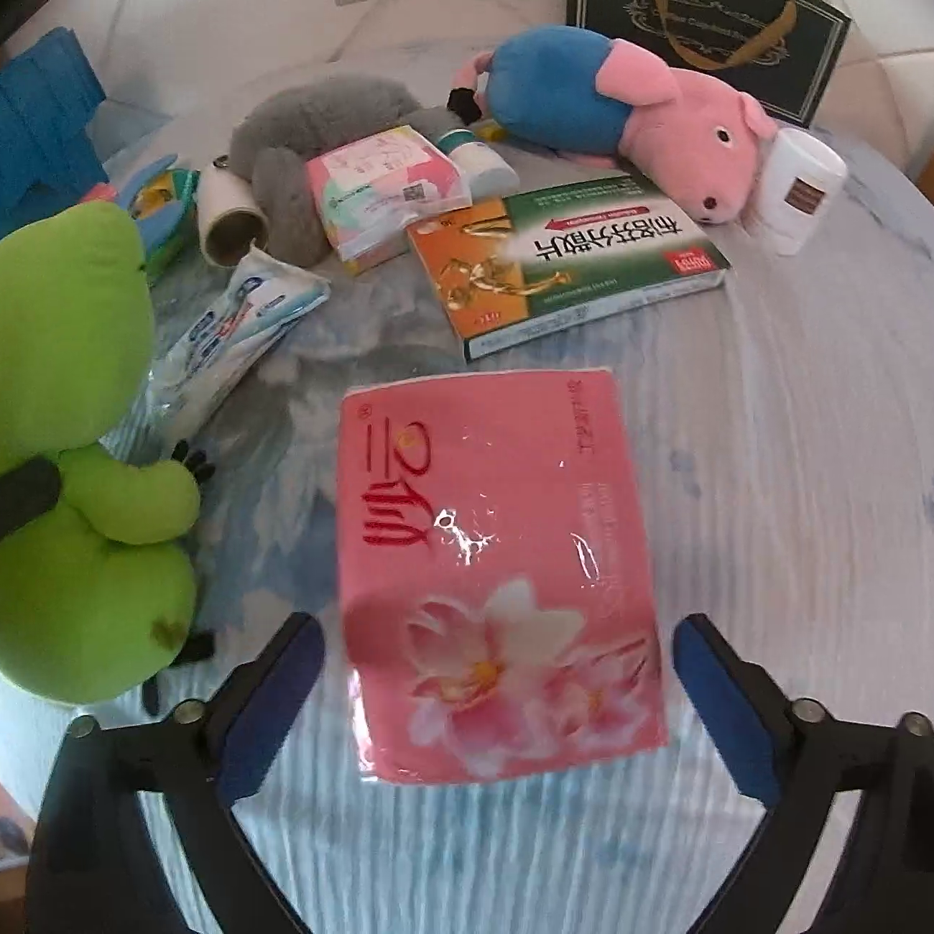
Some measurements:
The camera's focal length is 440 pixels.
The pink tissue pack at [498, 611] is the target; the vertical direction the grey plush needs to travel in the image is down.
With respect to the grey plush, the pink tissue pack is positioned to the right in the frame.
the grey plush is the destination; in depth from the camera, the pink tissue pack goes farther
